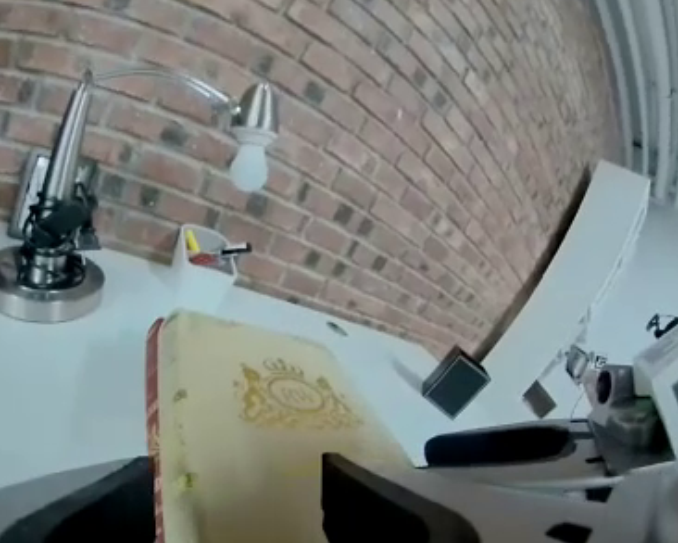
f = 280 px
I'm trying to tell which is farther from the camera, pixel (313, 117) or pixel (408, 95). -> pixel (408, 95)
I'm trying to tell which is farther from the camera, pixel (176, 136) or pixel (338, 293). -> pixel (338, 293)
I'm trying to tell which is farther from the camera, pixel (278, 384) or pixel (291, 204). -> pixel (291, 204)
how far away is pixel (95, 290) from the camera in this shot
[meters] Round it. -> approx. 0.23 m
